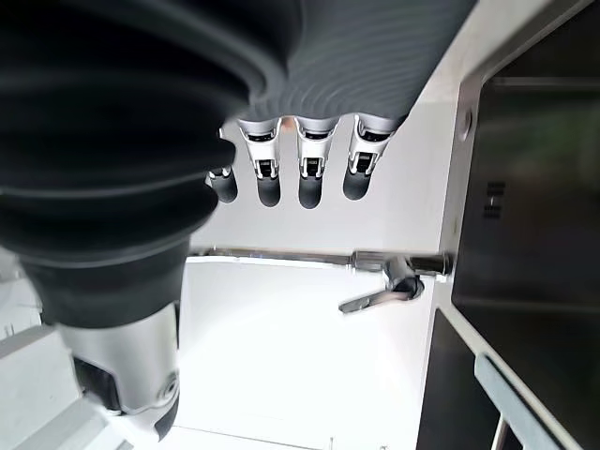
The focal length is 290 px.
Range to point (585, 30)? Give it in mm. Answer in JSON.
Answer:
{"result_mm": 208}
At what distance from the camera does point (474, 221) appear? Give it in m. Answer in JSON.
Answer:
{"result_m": 0.334}
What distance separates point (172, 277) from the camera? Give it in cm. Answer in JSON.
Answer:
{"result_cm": 6.0}
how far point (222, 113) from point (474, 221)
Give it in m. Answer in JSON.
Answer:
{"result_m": 0.356}
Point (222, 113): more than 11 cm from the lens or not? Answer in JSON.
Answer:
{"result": false}
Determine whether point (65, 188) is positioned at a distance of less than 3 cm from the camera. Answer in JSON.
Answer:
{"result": false}
